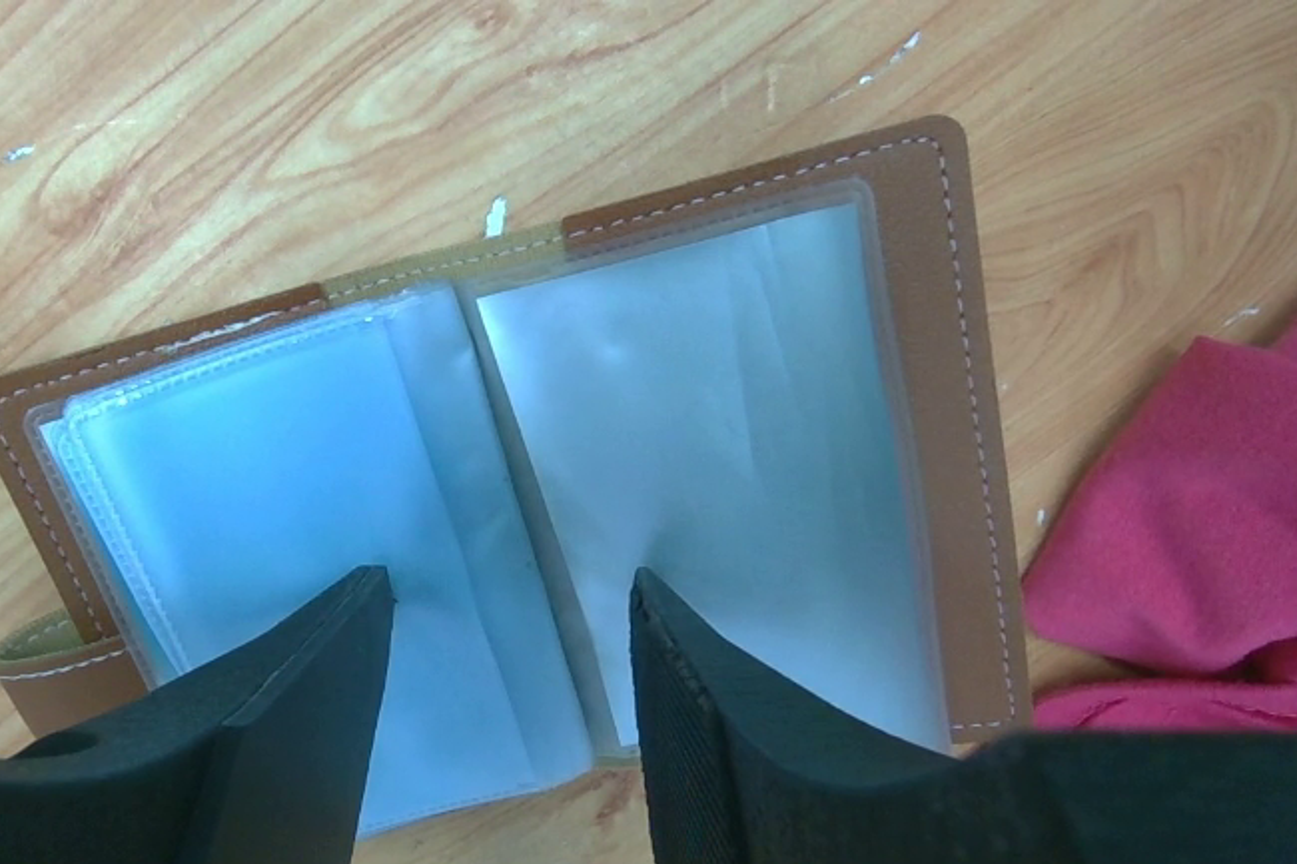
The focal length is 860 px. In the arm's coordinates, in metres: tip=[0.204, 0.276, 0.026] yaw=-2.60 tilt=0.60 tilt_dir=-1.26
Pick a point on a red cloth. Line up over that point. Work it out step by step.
Red cloth: at (1210, 569)
Going straight down, the gripper lands at: (500, 586)
Error right in the picture ≈ 0.123 m
Error up in the picture ≈ 0.003 m
Picture right, in the arm's axes = (cos(yaw), sin(yaw)) = (cos(-2.60), sin(-2.60)) = (-0.857, -0.516)
Picture up, in the arm's axes = (-sin(yaw), cos(yaw)) = (0.516, -0.857)
Move = error right × picture right + error up × picture up = 0.123 × (-0.857, -0.516) + 0.003 × (0.516, -0.857) = (-0.104, -0.066) m
Goal = tip + move = (0.204, 0.276) + (-0.104, -0.066) = (0.100, 0.210) m
Length of the move = √((-0.104)² + (-0.066)²) = 0.123 m
Lined up to begin with (within 0.02 m)? 0.123 ≥ 0.02, so no
